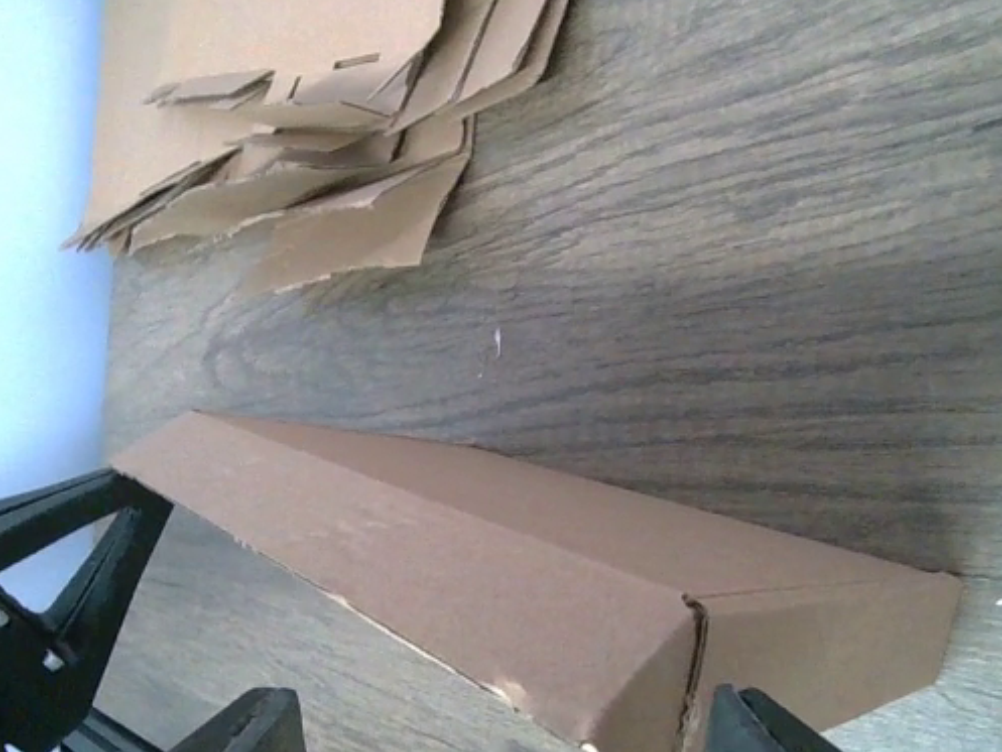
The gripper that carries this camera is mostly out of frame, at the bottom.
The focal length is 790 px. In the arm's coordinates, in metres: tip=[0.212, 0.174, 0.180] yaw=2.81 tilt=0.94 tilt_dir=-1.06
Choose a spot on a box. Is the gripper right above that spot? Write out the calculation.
Box: at (597, 601)
Spot straight below the gripper: (647, 703)
Gap right in the image ≈ -0.012 m
Gap up in the image ≈ 0.014 m
Image right, in the arm's axes = (cos(yaw), sin(yaw)) = (cos(2.81), sin(2.81)) = (-0.946, 0.326)
Image up, in the arm's axes = (-sin(yaw), cos(yaw)) = (-0.326, -0.946)
Move = gap right × image right + gap up × image up = -0.012 × (-0.946, 0.326) + 0.014 × (-0.326, -0.946) = (0.007, -0.017) m
New position = tip + move = (0.212, 0.174) + (0.007, -0.017) = (0.219, 0.157) m
Length of the move = √(0.007² + (-0.017)²) = 0.018 m
Lined up (within 0.02 m)? 0.018 < 0.02, so yes
